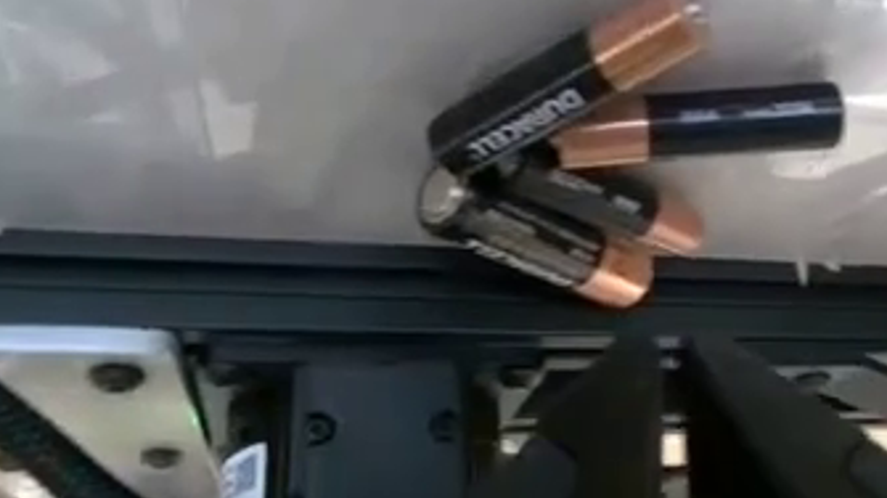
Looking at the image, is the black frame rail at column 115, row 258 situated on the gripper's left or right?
left
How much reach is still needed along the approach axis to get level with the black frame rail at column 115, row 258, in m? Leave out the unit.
0.047
